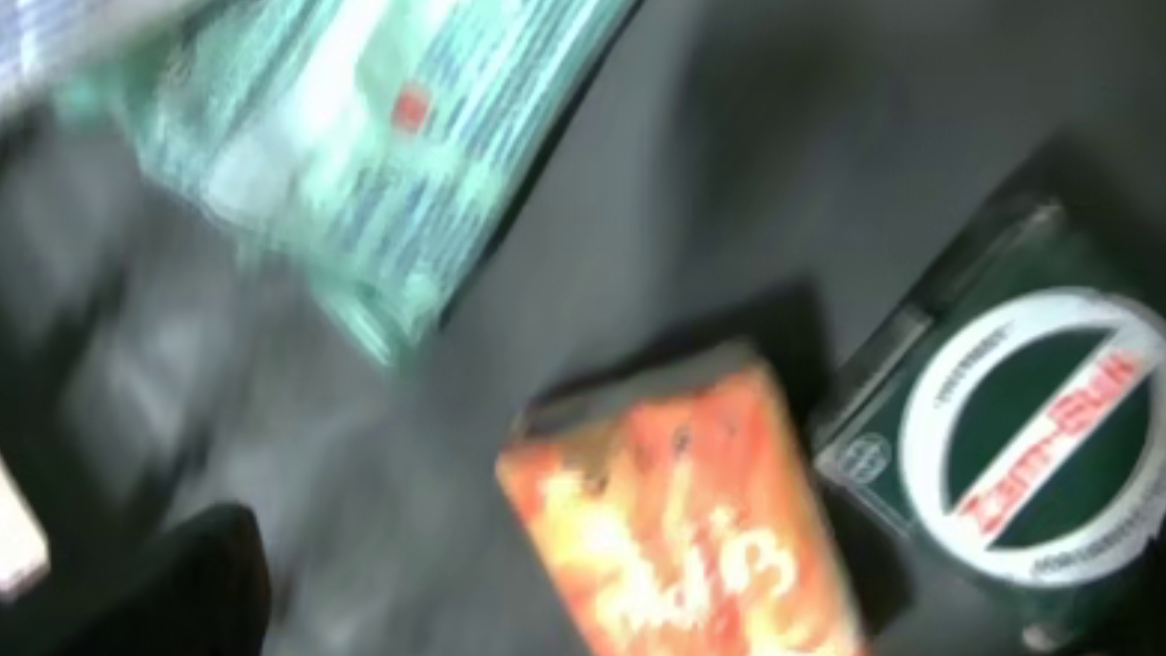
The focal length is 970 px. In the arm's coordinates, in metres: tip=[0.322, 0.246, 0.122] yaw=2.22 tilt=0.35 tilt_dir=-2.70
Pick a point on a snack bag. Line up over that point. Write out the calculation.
Snack bag: at (663, 499)
Going straight down, the gripper lands at: (657, 329)
Error right in the picture ≈ 0.000 m
Error up in the picture ≈ -0.023 m
Picture right, in the arm's axes = (cos(yaw), sin(yaw)) = (cos(2.22), sin(2.22)) = (-0.605, 0.797)
Picture up, in the arm's axes = (-sin(yaw), cos(yaw)) = (-0.797, -0.605)
Move = error right * picture right + error up * picture up = 0.000 * (-0.605, 0.797) + (-0.023) * (-0.797, -0.605) = (0.018, 0.014) m
New position = tip + move = (0.322, 0.246) + (0.018, 0.014) = (0.340, 0.260) m
Distance to move = sqrt(0.018^2 + 0.014^2) = 0.023 m
Lined up to begin with (within 0.02 m)? 0.023 >= 0.02, so no
